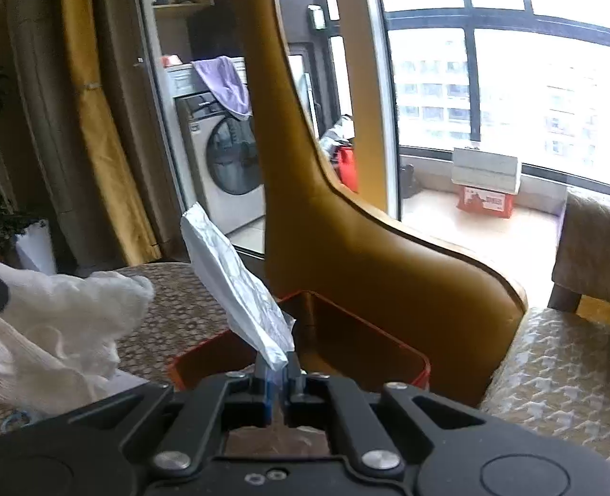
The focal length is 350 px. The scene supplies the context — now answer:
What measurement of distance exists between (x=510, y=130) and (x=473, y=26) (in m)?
0.698

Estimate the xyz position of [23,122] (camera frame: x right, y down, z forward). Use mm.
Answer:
(-1449, -703, 1335)

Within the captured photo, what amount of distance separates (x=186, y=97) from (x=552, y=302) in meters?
1.745

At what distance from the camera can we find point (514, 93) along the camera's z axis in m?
1.771

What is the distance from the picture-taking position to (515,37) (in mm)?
1580

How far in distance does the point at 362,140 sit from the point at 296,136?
223 millimetres

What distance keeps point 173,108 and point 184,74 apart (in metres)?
0.217

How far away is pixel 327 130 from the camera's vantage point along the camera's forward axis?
264.7 centimetres

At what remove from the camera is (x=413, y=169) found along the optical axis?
7.633ft

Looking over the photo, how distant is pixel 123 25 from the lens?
1238mm

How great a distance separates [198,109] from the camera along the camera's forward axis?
167.7cm

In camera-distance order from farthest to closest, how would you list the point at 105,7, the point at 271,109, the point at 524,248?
1. the point at 524,248
2. the point at 105,7
3. the point at 271,109

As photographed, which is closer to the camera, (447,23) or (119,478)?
(119,478)

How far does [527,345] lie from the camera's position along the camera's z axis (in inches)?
16.77

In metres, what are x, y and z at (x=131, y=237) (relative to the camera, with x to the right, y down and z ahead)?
(-0.857, -0.065, 1.617)

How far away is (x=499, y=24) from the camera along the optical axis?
1597 millimetres

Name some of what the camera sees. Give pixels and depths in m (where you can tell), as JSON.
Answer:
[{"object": "clear plastic bag", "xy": [233, 290]}, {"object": "padded stool", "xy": [609, 247]}, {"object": "cloth", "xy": [48, 328]}, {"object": "red box", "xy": [381, 347], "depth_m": 0.329}]

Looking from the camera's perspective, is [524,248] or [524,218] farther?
[524,218]
